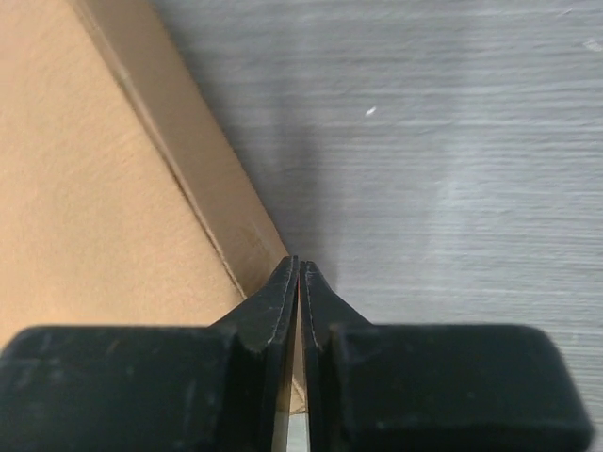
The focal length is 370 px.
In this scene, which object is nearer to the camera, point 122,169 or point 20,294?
point 122,169

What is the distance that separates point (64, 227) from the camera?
14.3 cm

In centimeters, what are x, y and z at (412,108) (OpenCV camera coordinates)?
(5.0, -5.4, 17.0)

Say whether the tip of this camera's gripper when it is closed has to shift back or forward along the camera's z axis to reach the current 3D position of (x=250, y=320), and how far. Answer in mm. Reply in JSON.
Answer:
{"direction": "back", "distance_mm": 65}

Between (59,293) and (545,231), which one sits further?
(545,231)

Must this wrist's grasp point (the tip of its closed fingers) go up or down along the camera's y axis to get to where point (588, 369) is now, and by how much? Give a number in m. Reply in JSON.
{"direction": "down", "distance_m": 0.060}

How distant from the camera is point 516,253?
184 millimetres

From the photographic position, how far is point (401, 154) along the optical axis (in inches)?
6.94

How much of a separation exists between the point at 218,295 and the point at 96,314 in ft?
0.189

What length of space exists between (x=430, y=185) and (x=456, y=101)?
0.040 metres

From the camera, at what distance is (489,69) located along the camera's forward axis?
0.531 feet

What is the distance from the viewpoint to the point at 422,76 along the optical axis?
6.51 inches

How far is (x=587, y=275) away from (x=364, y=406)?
20.4 centimetres

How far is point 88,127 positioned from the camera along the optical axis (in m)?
0.127

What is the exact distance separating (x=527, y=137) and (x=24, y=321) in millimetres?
242

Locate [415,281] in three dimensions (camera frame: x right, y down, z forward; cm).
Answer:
(6.0, 2.9, 19.4)

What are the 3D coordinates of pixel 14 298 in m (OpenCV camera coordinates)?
(-0.126, 0.032, 0.160)

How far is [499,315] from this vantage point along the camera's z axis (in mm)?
195

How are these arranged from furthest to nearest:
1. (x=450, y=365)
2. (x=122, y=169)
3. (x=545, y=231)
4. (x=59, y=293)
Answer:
(x=545, y=231) → (x=59, y=293) → (x=122, y=169) → (x=450, y=365)

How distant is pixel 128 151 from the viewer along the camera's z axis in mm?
127

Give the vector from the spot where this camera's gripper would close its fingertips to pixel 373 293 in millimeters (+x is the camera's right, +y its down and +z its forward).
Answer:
(41, 18, 49)

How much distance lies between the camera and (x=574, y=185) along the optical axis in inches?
6.78

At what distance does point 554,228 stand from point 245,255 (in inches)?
5.90

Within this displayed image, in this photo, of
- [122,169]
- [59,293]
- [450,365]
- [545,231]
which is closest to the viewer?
[450,365]

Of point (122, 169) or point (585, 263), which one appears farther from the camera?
point (585, 263)

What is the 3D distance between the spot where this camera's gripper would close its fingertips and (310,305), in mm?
57

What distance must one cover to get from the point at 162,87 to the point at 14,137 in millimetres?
56
